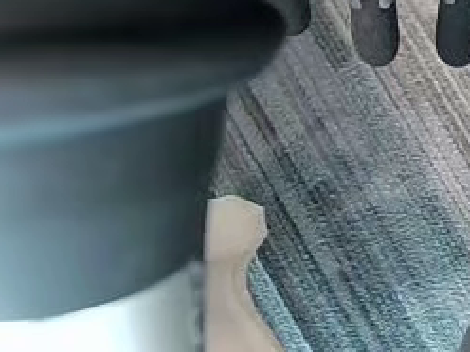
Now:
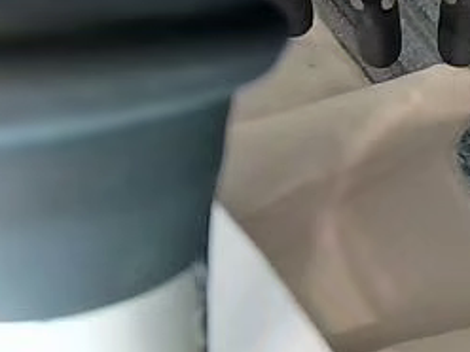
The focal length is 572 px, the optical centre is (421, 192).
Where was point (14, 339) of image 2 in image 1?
on the gripper
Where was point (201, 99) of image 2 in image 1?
on the gripper
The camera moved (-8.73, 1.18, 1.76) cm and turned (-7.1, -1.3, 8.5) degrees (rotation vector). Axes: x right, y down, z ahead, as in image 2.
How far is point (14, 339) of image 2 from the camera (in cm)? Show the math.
Same point in image 1: it moves with the camera, so can't triangulate
Depth by eye ≈ 6.1 cm
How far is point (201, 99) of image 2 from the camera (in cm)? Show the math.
Same point in image 1: it moves with the camera, so can't triangulate
Depth by eye ≈ 5.7 cm
